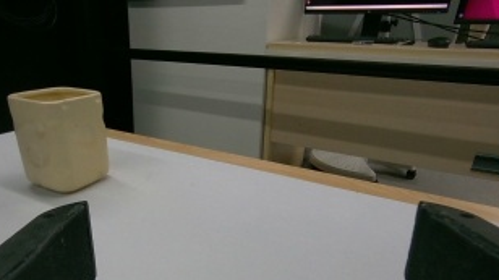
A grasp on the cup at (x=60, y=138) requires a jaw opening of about 3.9 in.
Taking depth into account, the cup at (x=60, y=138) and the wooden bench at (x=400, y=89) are 49.7 in apart.
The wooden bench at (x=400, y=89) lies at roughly 50.1 in from the camera.
